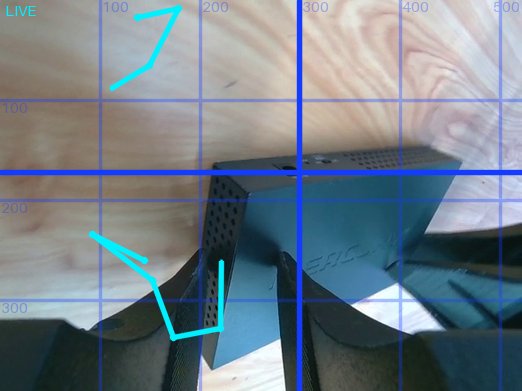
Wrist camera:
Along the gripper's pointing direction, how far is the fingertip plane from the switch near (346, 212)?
0.9 inches.
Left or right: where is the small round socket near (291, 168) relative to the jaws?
Right.
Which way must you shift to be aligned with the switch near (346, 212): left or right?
Right.
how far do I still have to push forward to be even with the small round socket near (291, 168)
1.1 inches.
